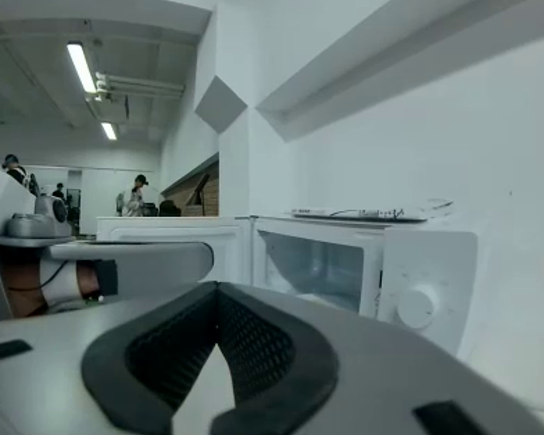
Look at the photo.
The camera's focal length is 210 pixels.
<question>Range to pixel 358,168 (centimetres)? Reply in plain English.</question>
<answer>I'd say 66.1cm.</answer>
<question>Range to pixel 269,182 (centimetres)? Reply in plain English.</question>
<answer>I'd say 91.1cm.</answer>
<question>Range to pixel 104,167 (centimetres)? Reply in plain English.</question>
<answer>I'd say 428.7cm.</answer>
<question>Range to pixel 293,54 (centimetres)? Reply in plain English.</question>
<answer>I'd say 61.3cm.</answer>
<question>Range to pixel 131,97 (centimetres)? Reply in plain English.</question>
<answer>I'd say 289.5cm.</answer>
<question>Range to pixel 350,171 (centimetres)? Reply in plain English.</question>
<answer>I'd say 68.7cm.</answer>
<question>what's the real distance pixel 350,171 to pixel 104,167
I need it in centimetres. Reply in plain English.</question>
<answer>Roughly 595.5cm in a straight line.</answer>
